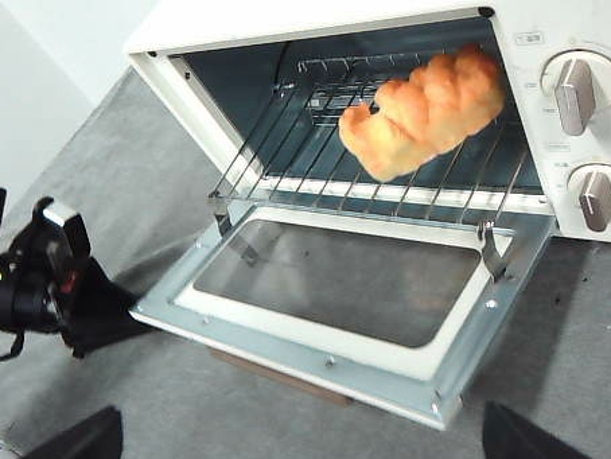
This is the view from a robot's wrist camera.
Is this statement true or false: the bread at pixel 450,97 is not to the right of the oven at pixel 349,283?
false
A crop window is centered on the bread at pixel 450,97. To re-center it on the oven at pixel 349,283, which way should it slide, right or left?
left
